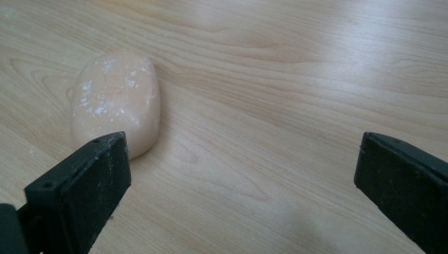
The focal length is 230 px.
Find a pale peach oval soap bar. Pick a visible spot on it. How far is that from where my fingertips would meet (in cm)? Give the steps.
Where the fingertips would meet: at (241, 140), depth ≈ 11.2 cm
Pale peach oval soap bar: at (115, 97), depth ≈ 14.0 cm
Ahead = object depth - fingertip depth = 14.0 - 11.2 = 2.8 cm
Right of the fingertips ≈ -7.5 cm
Down from the fingertips ≈ -2.4 cm
Straight-line distance = sqrt(ahead^2 + right^2 + down^2) = sqrt(2.8^2 + (-7.5)^2 + (-2.4)^2) = 8.4 cm
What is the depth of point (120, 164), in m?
0.08
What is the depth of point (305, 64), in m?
0.19
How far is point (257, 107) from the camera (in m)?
0.17
